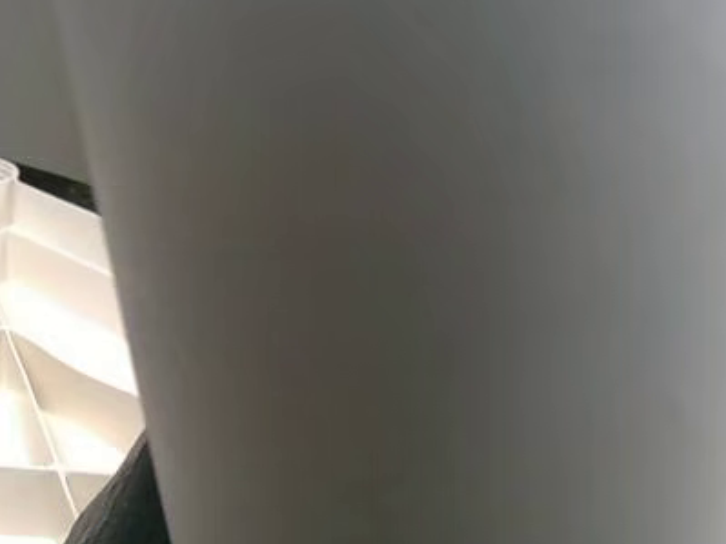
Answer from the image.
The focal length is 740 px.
Guess how far pixel x=353, y=306 is from the lens. Report lengths in inches. Answer in a sentence.
Answer:
In camera coordinates, pixel x=353, y=306 has a depth of 2.0 in.
Guess how far pixel x=605, y=446 is from the lens. Report lengths in inches. Answer in a sentence.
Answer:
In camera coordinates, pixel x=605, y=446 has a depth of 2.1 in.
Guess how far pixel x=575, y=4 is from the lens. Report lengths in inches. Answer in a sentence.
Answer:
In camera coordinates, pixel x=575, y=4 has a depth of 1.8 in.
